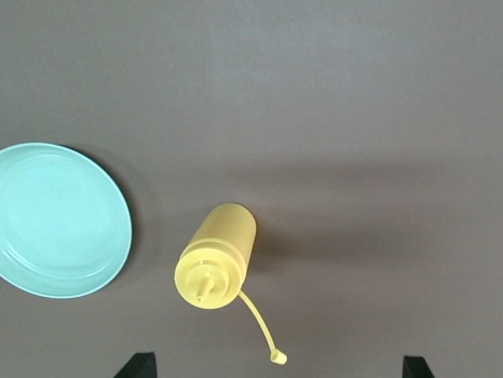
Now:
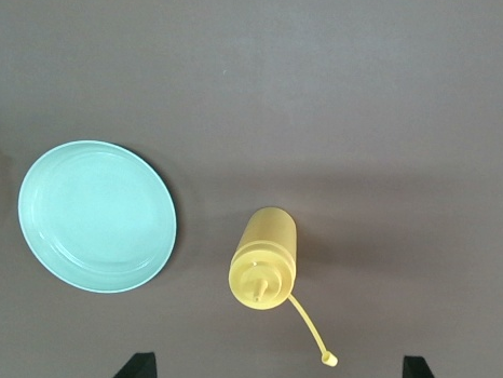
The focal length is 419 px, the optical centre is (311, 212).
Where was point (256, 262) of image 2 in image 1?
[202, 261]
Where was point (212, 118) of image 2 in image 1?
[161, 114]
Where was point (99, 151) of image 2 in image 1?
[47, 153]
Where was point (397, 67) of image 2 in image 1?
[349, 53]
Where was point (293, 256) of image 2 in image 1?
[243, 253]
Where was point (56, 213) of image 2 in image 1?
[7, 219]
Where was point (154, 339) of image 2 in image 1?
[119, 343]
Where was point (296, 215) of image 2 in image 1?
[255, 210]
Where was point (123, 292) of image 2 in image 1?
[82, 296]
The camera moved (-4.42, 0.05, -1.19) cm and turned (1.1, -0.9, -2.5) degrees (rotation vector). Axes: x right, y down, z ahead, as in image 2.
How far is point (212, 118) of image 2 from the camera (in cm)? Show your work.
Same point in image 1: (161, 114)
Lens distortion: small
Without the rotation = (161, 114) rotated by (-1.1, 0.9, 2.5) degrees = (173, 117)
Shift in x = 173 - 212 = -39 px
Pixels from centre = 173 - 311 = -138 px
Depth = (focal length × move right - pixels from centre × move ahead) / shift = (419 × (-4.42) - (-138) × (-1.19)) / (-39) = (-1851.98 - 164.22) / (-39) = -2016.2 / (-39) = 51.7 cm
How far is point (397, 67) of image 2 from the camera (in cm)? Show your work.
Same point in image 1: (349, 53)
Lens distortion: small
Without the rotation = (349, 53) rotated by (-1.1, 0.9, 2.5) degrees = (362, 64)
Shift in x = 362 - 397 = -35 px
Pixels from centre = 362 - 311 = 51 px
Depth = (focal length × move right - pixels from centre × move ahead) / shift = (419 × (-4.42) - 51 × (-1.19)) / (-35) = (-1851.98 - (-60.69)) / (-35) = -1791.29 / (-35) = 51.2 cm
